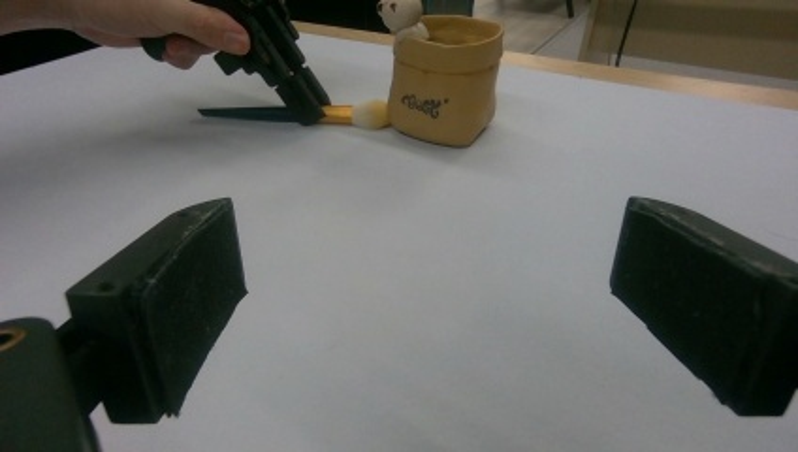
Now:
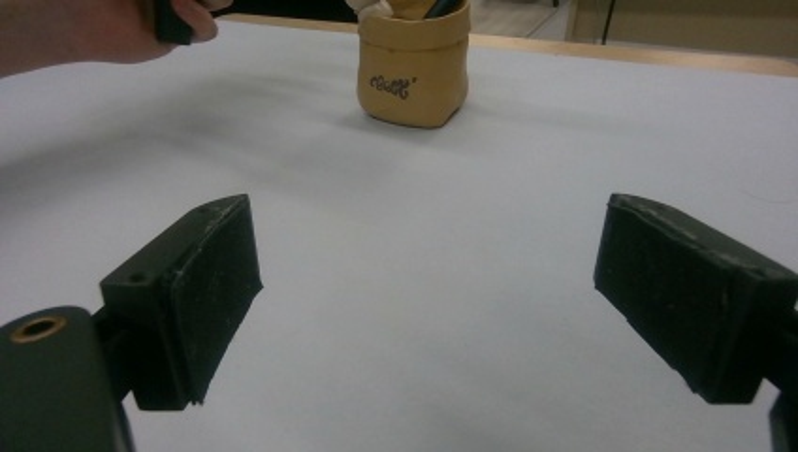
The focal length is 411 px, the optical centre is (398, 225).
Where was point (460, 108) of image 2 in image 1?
[486, 128]
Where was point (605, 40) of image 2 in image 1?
[620, 56]
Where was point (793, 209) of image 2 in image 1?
out of view
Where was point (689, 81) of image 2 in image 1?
[711, 112]
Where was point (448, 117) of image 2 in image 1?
[476, 137]
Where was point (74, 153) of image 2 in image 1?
[110, 154]
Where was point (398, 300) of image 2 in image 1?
[431, 318]
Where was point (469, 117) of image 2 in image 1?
[495, 137]
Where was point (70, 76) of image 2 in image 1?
[102, 75]
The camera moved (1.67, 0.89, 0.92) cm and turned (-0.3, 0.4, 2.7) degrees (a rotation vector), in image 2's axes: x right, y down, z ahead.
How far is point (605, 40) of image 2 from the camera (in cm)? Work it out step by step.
Match in image 1: (620, 56)
Lens distortion: small
Corrected for the turn = (620, 56) rotated by (0.3, -0.4, -2.7) degrees = (609, 44)
Disparity in x = 609 − 605 = 4 px, too small to triangulate
Depth ≈ 139.1 cm
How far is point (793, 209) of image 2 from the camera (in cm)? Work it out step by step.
Match in image 1: out of view, so can't triangulate
Depth ≈ 20.5 cm
